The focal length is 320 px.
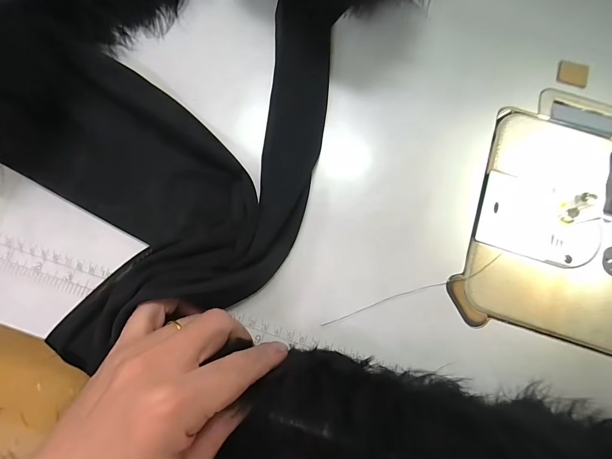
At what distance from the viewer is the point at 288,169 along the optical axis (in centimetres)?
25.6

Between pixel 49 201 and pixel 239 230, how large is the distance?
0.531 feet

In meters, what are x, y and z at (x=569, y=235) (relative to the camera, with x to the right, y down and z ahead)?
(0.213, 0.005, 0.261)

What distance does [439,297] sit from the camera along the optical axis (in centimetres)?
25.1

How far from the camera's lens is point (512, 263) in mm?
252

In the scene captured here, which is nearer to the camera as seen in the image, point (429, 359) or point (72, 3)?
point (429, 359)

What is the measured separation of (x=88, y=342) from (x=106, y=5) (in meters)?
0.28

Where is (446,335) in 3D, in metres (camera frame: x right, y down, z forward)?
(0.107, 0.080, 0.245)

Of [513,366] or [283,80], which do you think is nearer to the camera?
[513,366]

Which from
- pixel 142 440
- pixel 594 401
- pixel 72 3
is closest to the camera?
pixel 142 440

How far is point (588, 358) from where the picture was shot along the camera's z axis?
0.24 meters

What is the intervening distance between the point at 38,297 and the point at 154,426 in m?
0.17

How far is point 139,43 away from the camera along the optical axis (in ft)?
0.93

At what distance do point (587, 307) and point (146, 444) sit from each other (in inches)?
12.26

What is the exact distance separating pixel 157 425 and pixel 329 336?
128mm

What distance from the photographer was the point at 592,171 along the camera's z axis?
0.24m

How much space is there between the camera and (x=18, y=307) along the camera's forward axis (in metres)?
0.24

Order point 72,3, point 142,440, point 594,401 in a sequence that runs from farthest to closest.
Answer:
point 72,3
point 594,401
point 142,440

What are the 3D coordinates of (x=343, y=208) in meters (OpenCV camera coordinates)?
(0.031, -0.018, 0.265)

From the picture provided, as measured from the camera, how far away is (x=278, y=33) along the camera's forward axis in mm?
280

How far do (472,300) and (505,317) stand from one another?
2.8 centimetres

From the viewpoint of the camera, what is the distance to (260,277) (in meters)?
0.24

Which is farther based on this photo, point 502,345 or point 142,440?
point 502,345
